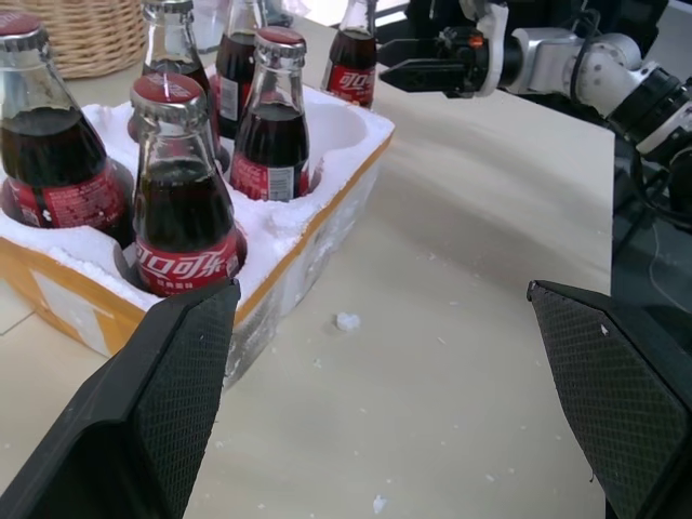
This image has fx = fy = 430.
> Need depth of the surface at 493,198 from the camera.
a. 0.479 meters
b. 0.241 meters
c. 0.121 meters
a
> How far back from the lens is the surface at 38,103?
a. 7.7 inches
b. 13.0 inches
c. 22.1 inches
a
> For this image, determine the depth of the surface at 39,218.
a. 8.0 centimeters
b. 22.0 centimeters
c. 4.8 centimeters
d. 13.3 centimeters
b
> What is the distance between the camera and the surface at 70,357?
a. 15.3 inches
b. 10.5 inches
b
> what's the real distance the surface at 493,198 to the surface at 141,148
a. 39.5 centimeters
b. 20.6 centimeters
a
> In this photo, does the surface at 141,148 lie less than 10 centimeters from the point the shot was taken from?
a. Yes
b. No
b
